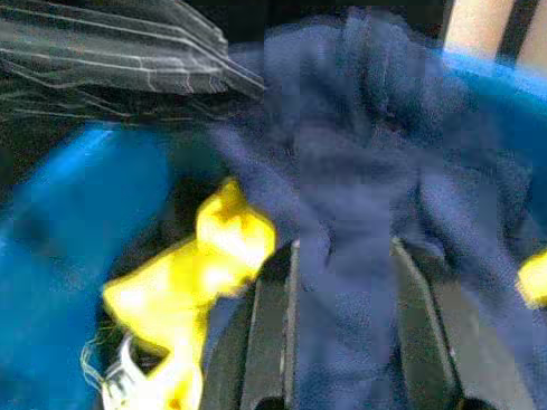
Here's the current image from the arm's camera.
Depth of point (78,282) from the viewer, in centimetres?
Seen from the camera, point (78,282) lies at a depth of 23.7cm.
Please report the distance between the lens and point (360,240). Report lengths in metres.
The depth of point (360,240) is 0.196m.
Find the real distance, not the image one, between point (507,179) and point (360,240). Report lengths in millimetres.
The distance of point (507,179) from point (360,240) is about 88mm.
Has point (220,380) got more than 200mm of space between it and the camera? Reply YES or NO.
NO
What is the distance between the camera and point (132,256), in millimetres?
The distance from the camera to point (132,256) is 256mm.
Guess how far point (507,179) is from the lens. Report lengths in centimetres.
The distance from the camera to point (507,179) is 22.2cm.
